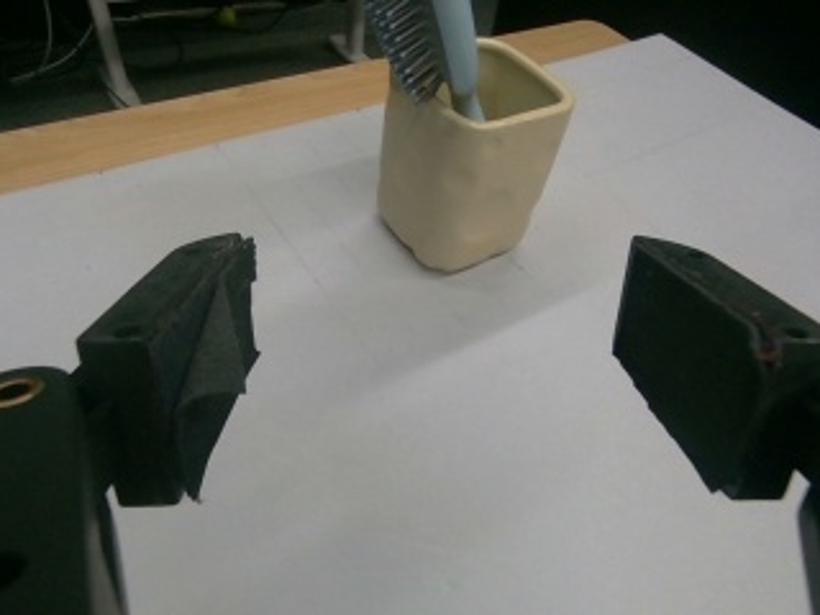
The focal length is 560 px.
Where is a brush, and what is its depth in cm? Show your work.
Position in the image: (424, 29)
Edge pixels: (390, 64), (477, 56)
Size in the image = sqrt((477 - 390)^2 + (64 - 56)^2) = 87 px
Actual size: about 3.9 cm
Distance from the camera = focal length * actual size / size in the image = 560 * 3.9 / 87 = 25.1 cm
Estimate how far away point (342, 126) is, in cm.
43.9
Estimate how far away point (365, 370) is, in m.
0.297
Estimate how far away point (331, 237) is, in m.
0.358
